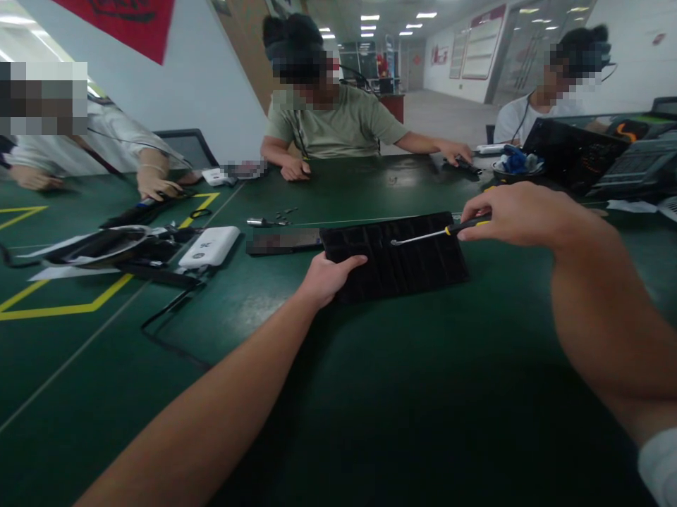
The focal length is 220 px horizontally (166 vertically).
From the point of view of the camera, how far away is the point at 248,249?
0.54 metres

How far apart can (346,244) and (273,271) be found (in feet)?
0.63

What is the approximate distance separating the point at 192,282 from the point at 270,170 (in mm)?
695

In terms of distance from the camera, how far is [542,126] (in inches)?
23.47

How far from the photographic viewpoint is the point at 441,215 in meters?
0.36

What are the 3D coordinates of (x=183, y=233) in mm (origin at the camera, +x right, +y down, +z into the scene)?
(-386, -71, 681)

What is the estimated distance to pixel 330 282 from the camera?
0.34 m

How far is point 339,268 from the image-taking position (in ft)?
1.13

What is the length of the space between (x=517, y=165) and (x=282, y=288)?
0.81 m

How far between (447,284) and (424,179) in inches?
26.76

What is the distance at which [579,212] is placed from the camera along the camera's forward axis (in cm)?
14.3

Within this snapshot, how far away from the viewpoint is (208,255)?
52.9 centimetres

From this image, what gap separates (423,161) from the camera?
0.89m

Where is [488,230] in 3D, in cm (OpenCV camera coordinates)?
(16.2, -3.3, 20.9)

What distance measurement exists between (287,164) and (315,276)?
2.248ft

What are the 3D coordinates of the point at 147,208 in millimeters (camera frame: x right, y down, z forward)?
(-556, -181, 814)

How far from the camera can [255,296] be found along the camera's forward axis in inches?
16.88

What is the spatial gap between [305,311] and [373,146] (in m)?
1.14
